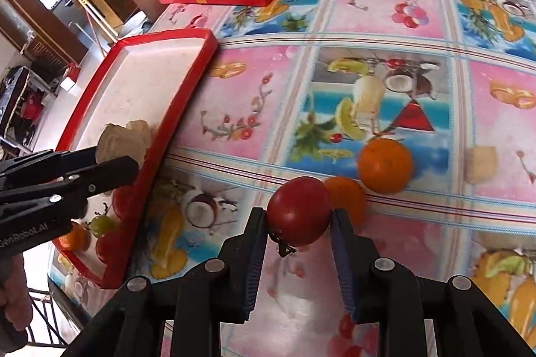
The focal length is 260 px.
Width across the red tomato at <298, 211>, please. (Unit: cm)
To grasp the red tomato at <298, 211>, the gripper must open about 2.9 centimeters.
I need the actual distance from the red tomato at <298, 211> to the orange at <383, 163>, not the on-screen one. (Unit: cm)
The orange at <383, 163> lies at a distance from the red tomato at <298, 211> of about 7.1 centimeters.
Next: the red tomato at <298, 211> or the orange at <383, 163>, which is closer to the camera?
Weighing the red tomato at <298, 211> against the orange at <383, 163> for camera distance, the nearer is the red tomato.
